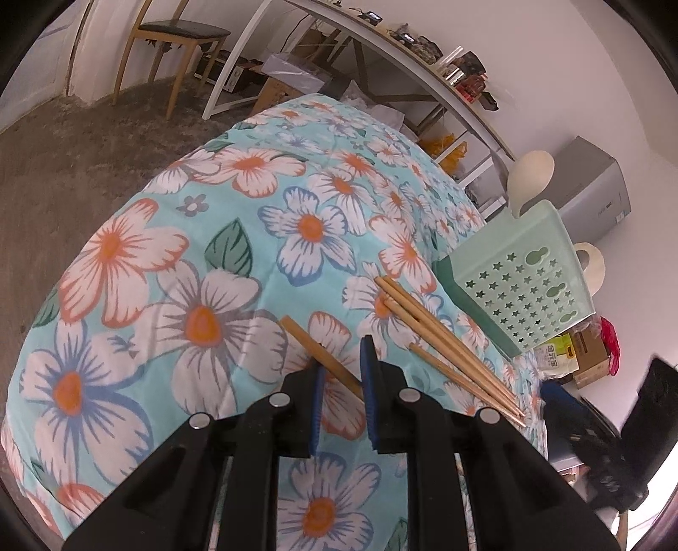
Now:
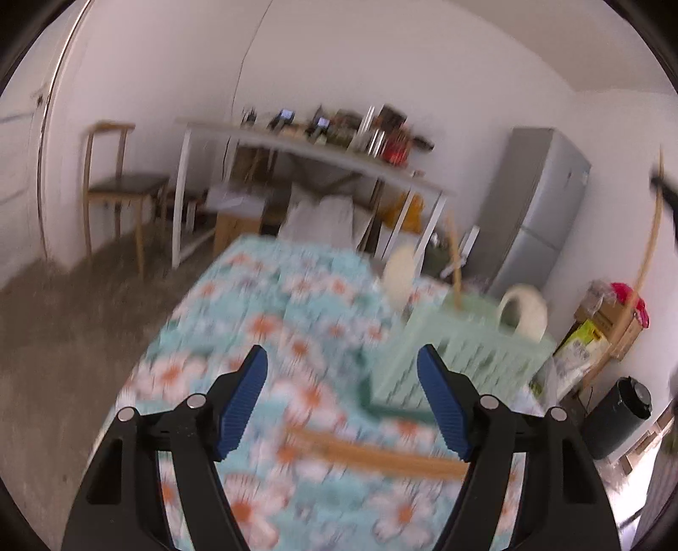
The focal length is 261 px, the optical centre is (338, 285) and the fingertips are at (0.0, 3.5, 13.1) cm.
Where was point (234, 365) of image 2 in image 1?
[338, 181]
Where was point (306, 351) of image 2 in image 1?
[401, 204]
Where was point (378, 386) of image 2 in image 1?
[460, 270]
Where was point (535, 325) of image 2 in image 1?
[593, 283]
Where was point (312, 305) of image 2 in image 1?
[398, 171]
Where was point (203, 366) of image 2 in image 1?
[299, 167]
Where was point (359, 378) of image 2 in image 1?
[433, 258]
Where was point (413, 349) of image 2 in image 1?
[515, 245]
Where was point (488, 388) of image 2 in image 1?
[537, 320]
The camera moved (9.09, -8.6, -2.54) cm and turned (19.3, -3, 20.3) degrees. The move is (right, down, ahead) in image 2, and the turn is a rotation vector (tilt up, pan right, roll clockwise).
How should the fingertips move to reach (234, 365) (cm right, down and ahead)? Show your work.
In image 1: (338, 181)
Lens distortion: too large to triangulate
Depth by eye ≈ 22.3 cm
Right of the camera ≈ -9.8 cm
Down from the camera ≈ 7.5 cm
Offset = (right, down, depth) − fingertips = (-9.8, 7.5, 22.3) − (0.0, 3.5, 13.1) = (-9.8, 4.0, 9.2) cm
If I closed now, would that point be between the fingertips? no
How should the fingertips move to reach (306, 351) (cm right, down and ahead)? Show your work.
In image 1: (401, 204)
Lens distortion: small
With the camera's turn undone = (401, 204) rotated by (-19.3, 3, -20.3) degrees = (396, 274)
Disparity in x = 396 − 306 = 90 px
Pixels from centre = 396 − 338 = 58 px
Depth = (focal length × move right − pixels from centre × move ahead) ÷ disparity = (261 × 9.09 − 58 × (-2.54)) ÷ 90 = (2372.49 − (-147.32)) ÷ 90 = 2519.81 ÷ 90 = 28.0 cm
Right of the camera ≈ -3.6 cm
Down from the camera ≈ 7.2 cm
Offset = (right, down, depth) − fingertips = (-3.6, 7.2, 28.0) − (0.0, 3.5, 13.1) = (-3.6, 3.7, 14.9) cm
If I closed now, would that point be between the fingertips? no
